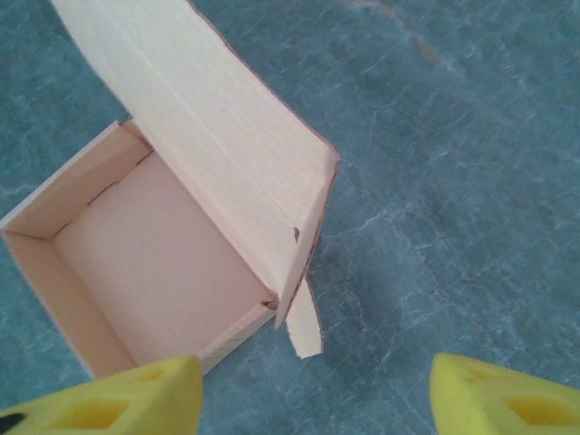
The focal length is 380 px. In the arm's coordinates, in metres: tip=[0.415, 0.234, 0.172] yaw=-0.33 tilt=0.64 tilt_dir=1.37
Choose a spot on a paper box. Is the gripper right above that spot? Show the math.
Paper box: at (169, 238)
Going straight down, the gripper lands at: (337, 327)
Error right in the picture ≈ -0.114 m
Error up in the picture ≈ 0.059 m
Picture right, in the arm's axes = (cos(yaw), sin(yaw)) = (cos(-0.33), sin(-0.33)) = (0.946, -0.324)
Picture up, in the arm's axes = (-sin(yaw), cos(yaw)) = (0.324, 0.946)
Move = error right × picture right + error up × picture up = -0.114 × (0.946, -0.324) + 0.059 × (0.324, 0.946) = (-0.089, 0.093) m
Target = tip + move = (0.415, 0.234) + (-0.089, 0.093) = (0.326, 0.327) m
Distance to move = √((-0.089)² + 0.093²) = 0.129 m
Lined up (within 0.02 m)? 0.129 ≥ 0.02, so no
